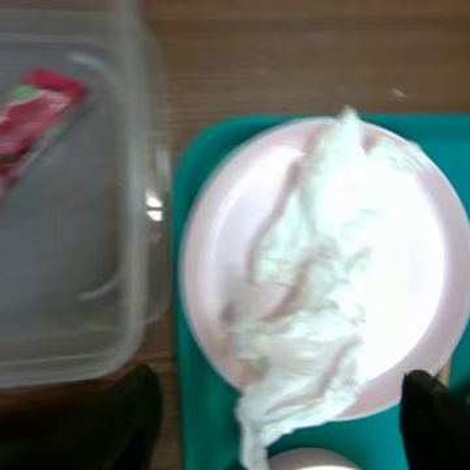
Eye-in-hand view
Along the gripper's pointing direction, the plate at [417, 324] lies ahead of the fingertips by 160 mm.
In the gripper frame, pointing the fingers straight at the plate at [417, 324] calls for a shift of 91 mm right and 107 mm down.
